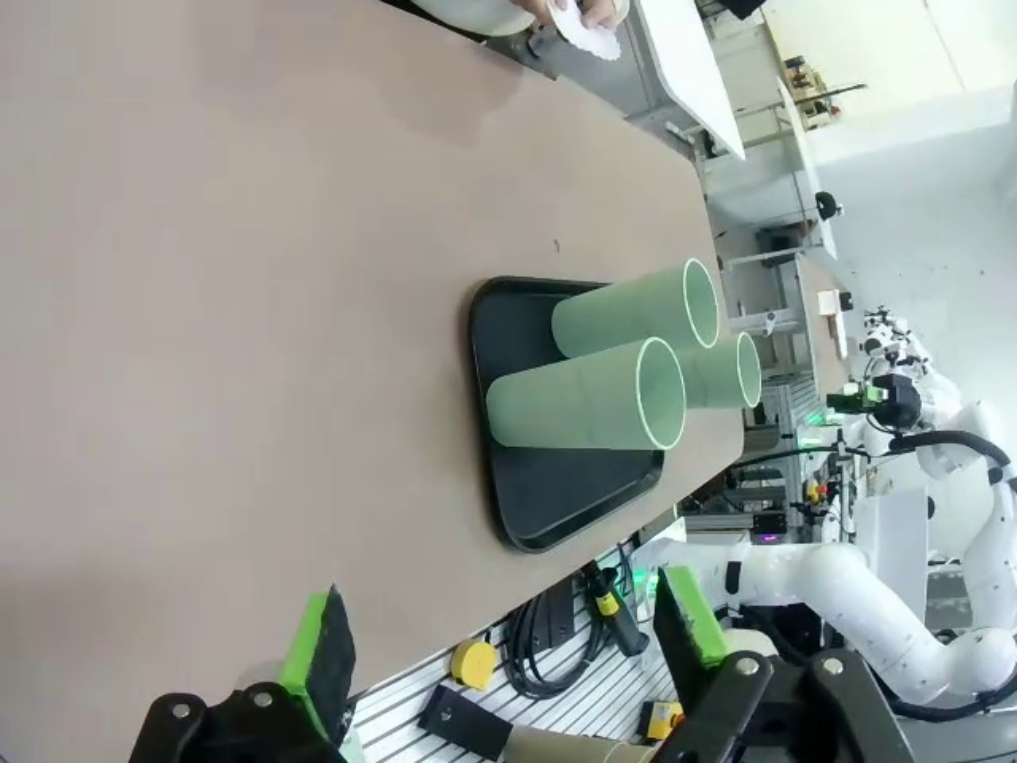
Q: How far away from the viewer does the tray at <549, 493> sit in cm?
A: 56.7
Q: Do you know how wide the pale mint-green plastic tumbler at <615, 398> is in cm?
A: 7.1
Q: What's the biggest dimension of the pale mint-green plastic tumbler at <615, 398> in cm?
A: 17.0
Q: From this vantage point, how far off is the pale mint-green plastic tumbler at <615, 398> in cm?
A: 40.9
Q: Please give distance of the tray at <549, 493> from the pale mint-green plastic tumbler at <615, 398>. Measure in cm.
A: 19.0
